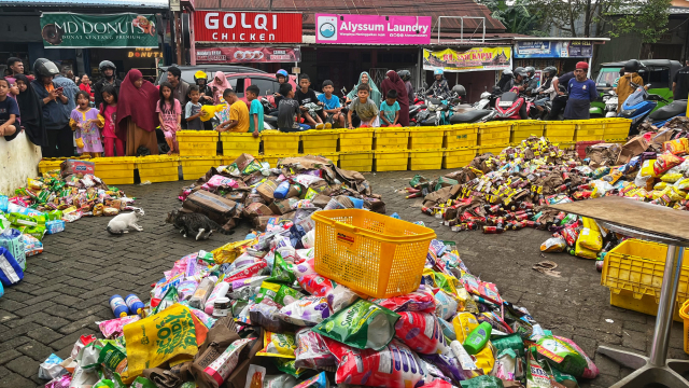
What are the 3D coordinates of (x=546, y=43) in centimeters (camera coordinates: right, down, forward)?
(923, -686, 2311)

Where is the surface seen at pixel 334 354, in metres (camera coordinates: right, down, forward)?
(-0.06, 0.87, 2.76)

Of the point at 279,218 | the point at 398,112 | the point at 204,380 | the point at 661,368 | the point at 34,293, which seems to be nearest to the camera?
the point at 204,380

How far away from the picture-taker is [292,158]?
7801mm

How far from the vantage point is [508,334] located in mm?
3410

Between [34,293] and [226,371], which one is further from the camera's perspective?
[34,293]

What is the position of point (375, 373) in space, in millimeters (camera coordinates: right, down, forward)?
(161, 941, 2654)

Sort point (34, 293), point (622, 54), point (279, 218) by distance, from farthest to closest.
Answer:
point (622, 54) > point (279, 218) > point (34, 293)

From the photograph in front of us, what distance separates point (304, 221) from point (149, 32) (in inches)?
583

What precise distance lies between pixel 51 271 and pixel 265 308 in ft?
10.7

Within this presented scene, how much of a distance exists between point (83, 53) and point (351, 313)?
62.9ft

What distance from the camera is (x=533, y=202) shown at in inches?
273

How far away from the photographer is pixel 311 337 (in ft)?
9.64

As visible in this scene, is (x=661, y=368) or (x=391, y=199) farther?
(x=391, y=199)

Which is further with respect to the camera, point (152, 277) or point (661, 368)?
point (152, 277)

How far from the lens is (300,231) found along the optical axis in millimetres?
4727

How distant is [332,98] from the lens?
11.0 m

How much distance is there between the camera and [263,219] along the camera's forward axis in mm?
6281

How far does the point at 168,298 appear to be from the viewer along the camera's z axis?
3.90m

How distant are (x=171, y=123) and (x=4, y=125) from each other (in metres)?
2.64

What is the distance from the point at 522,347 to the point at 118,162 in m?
7.49

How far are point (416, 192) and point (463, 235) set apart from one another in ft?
5.94

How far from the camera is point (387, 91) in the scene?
35.2 feet
